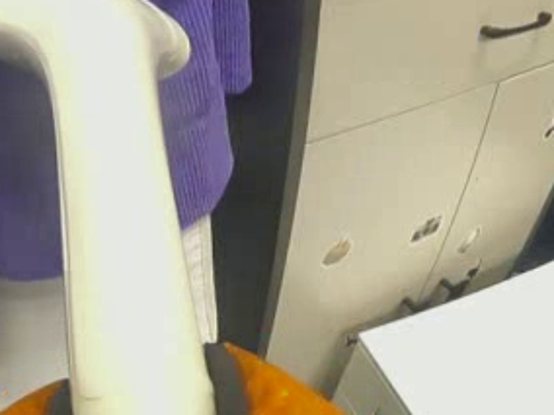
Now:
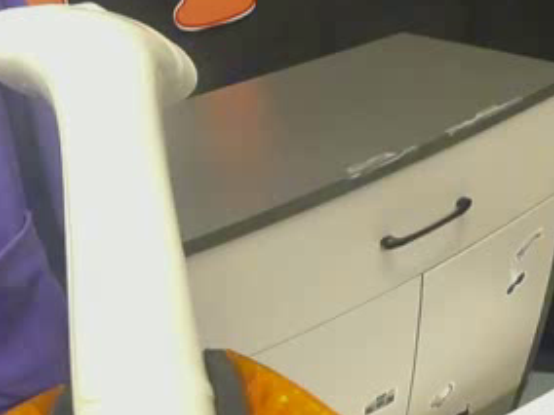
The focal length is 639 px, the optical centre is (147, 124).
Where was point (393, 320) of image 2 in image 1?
[465, 125]
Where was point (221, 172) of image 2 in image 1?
out of view
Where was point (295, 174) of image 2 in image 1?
out of view
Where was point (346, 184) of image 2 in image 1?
out of view
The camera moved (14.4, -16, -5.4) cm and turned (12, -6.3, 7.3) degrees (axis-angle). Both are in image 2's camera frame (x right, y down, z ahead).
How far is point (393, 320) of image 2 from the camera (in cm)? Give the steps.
Same point in image 1: (465, 125)
Lens distortion: too large to triangulate
Depth by eye ~ 63.1 cm
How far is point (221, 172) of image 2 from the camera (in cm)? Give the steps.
Same point in image 1: out of view, so can't triangulate
Depth by eye ~ 57.8 cm
